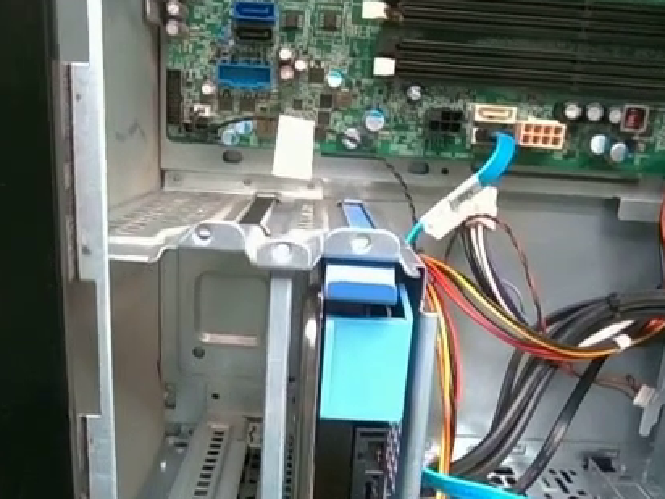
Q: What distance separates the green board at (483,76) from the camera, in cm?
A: 28.0 cm.
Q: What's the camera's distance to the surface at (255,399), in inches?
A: 12.8 in.
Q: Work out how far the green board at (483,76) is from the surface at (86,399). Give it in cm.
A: 21.1 cm.
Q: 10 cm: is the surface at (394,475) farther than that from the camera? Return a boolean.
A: True
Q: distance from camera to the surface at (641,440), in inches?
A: 13.0 in.
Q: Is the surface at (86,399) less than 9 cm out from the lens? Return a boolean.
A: False
